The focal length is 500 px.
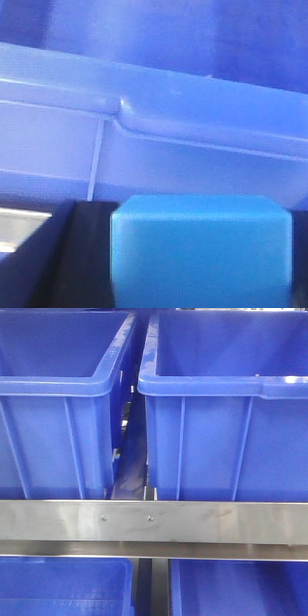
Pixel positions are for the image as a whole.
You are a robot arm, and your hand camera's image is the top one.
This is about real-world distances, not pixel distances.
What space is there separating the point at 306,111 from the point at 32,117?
4.56 inches

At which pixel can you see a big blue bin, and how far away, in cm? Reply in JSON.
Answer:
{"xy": [177, 105], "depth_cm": 18.5}

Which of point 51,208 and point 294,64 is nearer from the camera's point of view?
point 51,208

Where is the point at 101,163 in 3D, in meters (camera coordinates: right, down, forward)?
(-0.027, 0.005, 0.257)

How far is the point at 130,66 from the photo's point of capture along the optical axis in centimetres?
18.9

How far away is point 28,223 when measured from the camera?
1.050 ft

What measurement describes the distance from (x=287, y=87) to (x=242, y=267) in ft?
1.128

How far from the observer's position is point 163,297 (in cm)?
9.5

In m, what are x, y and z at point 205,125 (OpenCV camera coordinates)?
(0.019, -0.011, 0.184)

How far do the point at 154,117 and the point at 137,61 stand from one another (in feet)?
0.736

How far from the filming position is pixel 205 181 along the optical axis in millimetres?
264

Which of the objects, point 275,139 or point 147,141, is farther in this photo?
point 147,141

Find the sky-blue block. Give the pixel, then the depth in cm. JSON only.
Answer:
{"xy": [202, 300], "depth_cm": 9.5}

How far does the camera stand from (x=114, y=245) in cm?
9.5

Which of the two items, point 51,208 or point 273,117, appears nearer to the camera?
point 273,117

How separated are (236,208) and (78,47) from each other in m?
0.318

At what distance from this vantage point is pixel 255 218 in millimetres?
93

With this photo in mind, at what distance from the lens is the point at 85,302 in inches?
3.46

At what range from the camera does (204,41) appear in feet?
1.376
